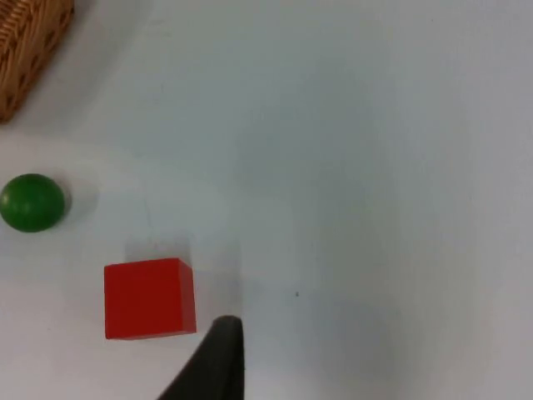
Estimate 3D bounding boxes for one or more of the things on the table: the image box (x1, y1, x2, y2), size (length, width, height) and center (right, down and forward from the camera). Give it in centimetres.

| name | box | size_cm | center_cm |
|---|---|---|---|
| red cube | [104, 258, 197, 339] | [5.2, 4.9, 5.1] | [-7.7, 7.2, 35.2] |

